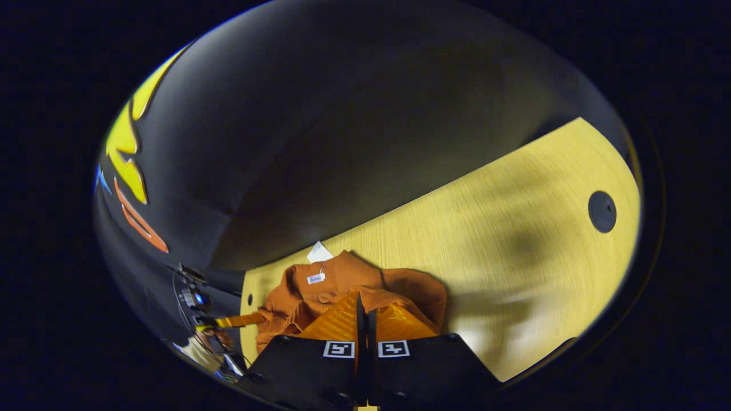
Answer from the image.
**Checking: how far is the point at (x=511, y=281) from my camera right now?
Options: 0.02 m | 0.07 m | 0.03 m | 0.14 m**
0.14 m

**Who is nearer to the camera, the point at (x=320, y=129) or the point at (x=408, y=252)?
Options: the point at (x=408, y=252) | the point at (x=320, y=129)**
the point at (x=320, y=129)

**Report the depth value at the point at (x=293, y=79).
Options: 0.15 m | 0.08 m**
0.08 m

